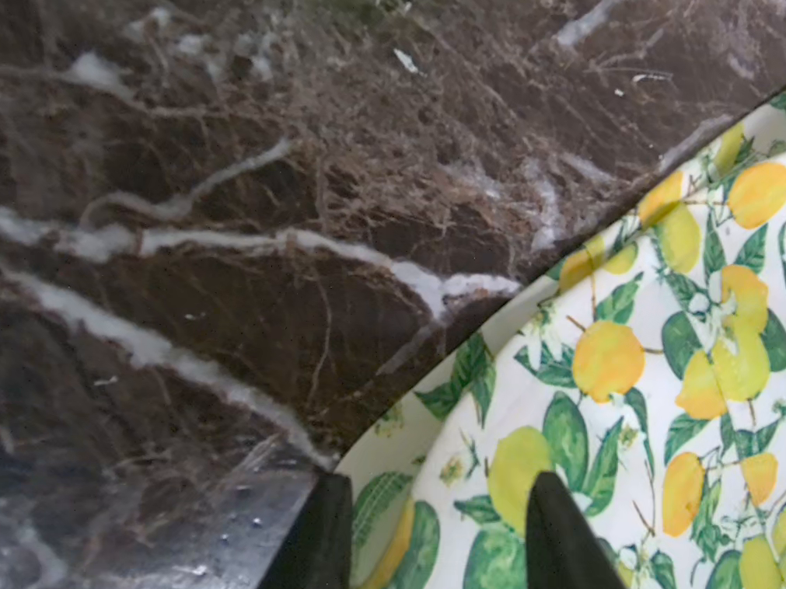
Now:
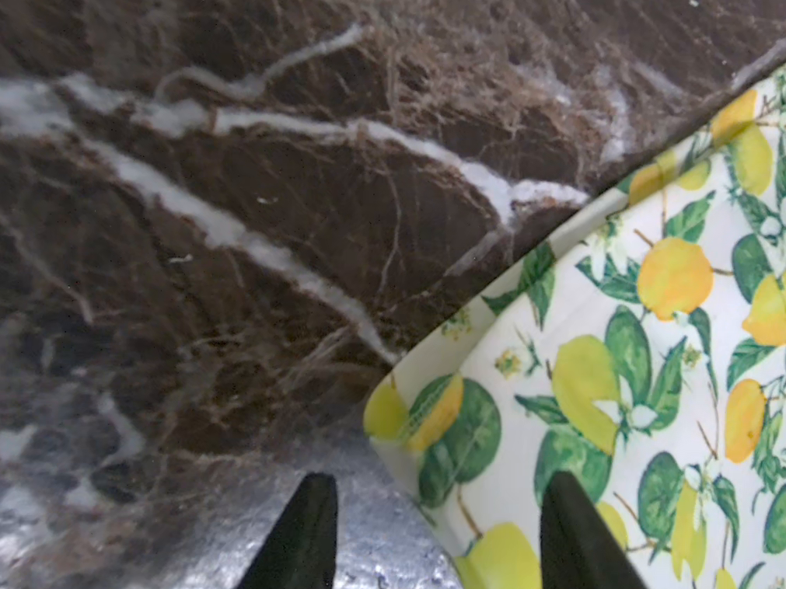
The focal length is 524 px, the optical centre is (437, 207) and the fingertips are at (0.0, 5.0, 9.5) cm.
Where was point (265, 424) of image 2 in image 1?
[193, 539]
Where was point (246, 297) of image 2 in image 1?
[173, 413]
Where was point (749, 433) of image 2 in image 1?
[688, 505]
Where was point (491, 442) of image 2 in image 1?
[430, 558]
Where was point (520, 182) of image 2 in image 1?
[451, 277]
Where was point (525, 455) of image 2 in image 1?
[456, 561]
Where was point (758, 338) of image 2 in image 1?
[692, 412]
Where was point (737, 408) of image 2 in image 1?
[675, 482]
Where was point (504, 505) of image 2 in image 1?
out of view
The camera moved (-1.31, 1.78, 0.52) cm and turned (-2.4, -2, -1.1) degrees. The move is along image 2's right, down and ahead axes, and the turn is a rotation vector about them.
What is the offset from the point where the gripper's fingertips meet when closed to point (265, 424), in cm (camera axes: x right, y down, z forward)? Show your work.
In image 1: (193, 539)
Lens distortion: small, but non-square pixels can throw off triangulation
Depth ≈ 11.2 cm
Right of the camera ≈ -3.7 cm
Down from the camera ≈ 4.4 cm
From the fingertips = (right, down, depth) - fingertips = (-3.7, 4.4, 11.2) - (0.0, 5.0, 9.5) = (-3.7, -0.6, 1.7) cm
Is that point where the fingertips would close? no
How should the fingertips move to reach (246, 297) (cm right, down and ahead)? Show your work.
In image 1: (173, 413)
Lens distortion: small
Corrected for the turn = (173, 413) rotated by (2.4, 2, 1.1) degrees = (196, 380)
Disparity in y = 380 - 297 = 83 px
Pixels from centre = 380 - 207 = 173 px
Depth = (focal length × move down - pixels from centre × move ahead) / disparity = (524 × 1.78 - 173 × 0.52) / 83 = (932.72 - 89.96) / 83 = 842.76 / 83 = 10.2 cm
Right of the camera ≈ -3.7 cm
Down from the camera ≈ 1.6 cm
From the fingertips = (right, down, depth) - fingertips = (-3.7, 1.6, 10.2) - (0.0, 5.0, 9.5) = (-3.7, -3.4, 0.7) cm
Is that point where the fingertips would close? no
